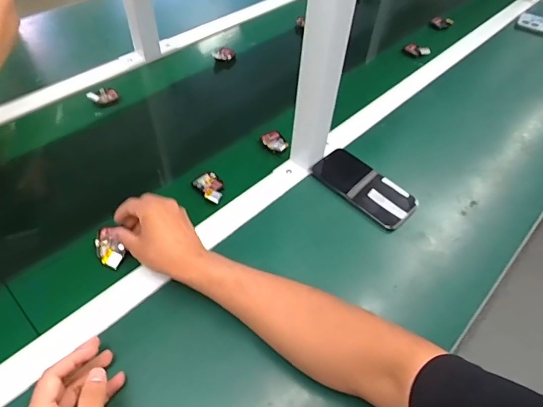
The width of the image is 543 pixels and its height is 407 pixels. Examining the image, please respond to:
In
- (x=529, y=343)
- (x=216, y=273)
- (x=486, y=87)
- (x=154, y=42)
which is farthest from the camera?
(x=529, y=343)

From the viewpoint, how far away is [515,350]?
1155mm

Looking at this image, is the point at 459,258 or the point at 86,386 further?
the point at 459,258

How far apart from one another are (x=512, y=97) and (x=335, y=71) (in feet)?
2.39

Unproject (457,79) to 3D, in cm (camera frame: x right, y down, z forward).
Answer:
(47.0, -31.4, 98.4)

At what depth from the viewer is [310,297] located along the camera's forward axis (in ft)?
1.33

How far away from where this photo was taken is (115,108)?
79.8 cm

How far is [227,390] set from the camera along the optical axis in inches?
15.93

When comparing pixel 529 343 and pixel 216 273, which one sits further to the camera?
pixel 529 343

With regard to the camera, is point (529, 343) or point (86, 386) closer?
point (86, 386)

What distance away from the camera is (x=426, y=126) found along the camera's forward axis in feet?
2.39

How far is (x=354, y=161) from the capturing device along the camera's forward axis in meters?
0.62

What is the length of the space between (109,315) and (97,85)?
1.601ft

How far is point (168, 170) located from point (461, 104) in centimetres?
79.4

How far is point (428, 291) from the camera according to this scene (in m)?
0.52

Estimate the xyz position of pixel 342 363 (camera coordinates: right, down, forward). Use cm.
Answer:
(6.9, 15.5, 37.5)

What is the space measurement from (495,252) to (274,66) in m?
0.56

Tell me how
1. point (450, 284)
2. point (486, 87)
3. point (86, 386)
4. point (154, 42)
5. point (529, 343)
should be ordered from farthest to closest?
point (529, 343)
point (486, 87)
point (154, 42)
point (450, 284)
point (86, 386)

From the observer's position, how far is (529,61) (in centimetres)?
91.7

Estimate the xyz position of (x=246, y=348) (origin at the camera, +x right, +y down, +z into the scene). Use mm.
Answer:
(-27, 160, 428)

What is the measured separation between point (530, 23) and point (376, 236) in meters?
0.72

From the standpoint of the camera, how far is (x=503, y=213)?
0.61 meters

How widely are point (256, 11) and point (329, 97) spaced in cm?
37.8
